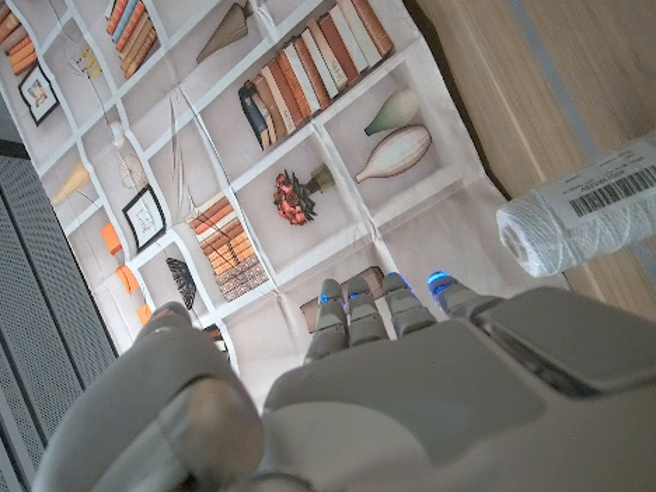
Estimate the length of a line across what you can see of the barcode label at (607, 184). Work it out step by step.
Real size ≈ 2.6 cm
Edge pixels: (597, 163), (620, 208)
Size in the image = √((620 − 597)² + (208 − 163)²) = 51 px
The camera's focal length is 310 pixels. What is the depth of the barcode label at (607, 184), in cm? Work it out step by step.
Depth = focal length × real size ÷ size in the image = 310 × 2.6 ÷ 51 = 15.8 cm
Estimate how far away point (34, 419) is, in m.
1.101
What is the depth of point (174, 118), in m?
0.635
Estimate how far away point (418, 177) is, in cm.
50.2
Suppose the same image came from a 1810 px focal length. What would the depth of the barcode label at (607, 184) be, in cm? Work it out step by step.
Depth = focal length × real size ÷ size in the image = 1810 × 2.6 ÷ 51 = 92.3 cm
